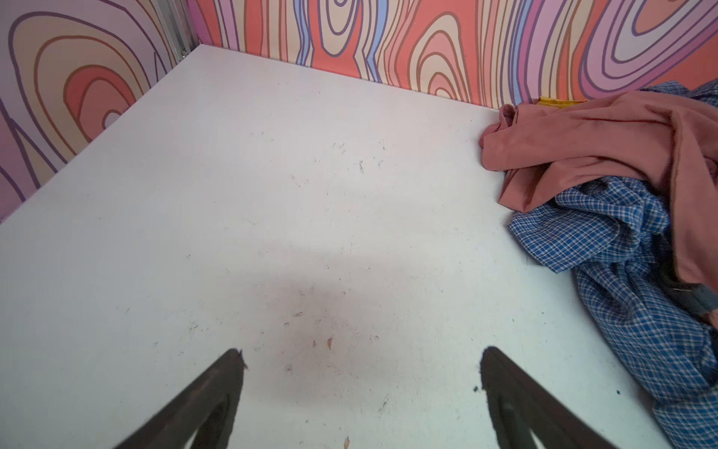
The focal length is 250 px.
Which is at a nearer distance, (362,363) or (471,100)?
(362,363)

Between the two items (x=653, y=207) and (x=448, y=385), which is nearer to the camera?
(x=448, y=385)

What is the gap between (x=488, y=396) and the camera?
87mm

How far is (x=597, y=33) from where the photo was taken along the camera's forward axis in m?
0.395

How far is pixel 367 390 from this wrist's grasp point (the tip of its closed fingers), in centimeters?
12.1

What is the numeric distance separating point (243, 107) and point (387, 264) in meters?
0.294

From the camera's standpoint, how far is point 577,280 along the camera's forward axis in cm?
26.3

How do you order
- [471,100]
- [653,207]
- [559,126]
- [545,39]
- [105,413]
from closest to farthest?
1. [105,413]
2. [653,207]
3. [559,126]
4. [545,39]
5. [471,100]

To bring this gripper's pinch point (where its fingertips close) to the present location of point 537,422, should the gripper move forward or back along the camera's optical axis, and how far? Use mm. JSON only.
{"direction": "back", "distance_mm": 31}

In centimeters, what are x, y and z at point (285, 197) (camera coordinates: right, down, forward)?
(-8.5, -2.4, 28.2)

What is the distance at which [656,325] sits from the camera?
19.6 centimetres

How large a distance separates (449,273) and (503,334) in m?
0.068

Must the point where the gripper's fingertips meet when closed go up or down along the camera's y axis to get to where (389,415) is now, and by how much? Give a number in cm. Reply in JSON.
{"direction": "down", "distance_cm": 8.4}

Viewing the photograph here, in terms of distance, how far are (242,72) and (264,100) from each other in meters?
0.081

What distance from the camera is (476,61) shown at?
441 millimetres

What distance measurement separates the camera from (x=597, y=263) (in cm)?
24.4

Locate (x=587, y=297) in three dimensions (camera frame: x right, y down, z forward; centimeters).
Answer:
(22.4, 7.1, 24.7)

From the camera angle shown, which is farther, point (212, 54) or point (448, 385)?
point (212, 54)

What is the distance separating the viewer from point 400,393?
19.4 centimetres

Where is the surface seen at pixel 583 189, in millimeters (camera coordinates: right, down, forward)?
(239, -31, 269)

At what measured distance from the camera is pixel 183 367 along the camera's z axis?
0.183 m

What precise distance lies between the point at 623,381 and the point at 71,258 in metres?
0.494

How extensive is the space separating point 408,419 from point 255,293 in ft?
0.503

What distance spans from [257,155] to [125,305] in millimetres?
187

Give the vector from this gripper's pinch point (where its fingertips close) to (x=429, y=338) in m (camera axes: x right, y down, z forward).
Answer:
(0.061, 0.046, 0.126)

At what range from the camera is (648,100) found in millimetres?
284

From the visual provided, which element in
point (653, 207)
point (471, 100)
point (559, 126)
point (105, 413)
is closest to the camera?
point (105, 413)
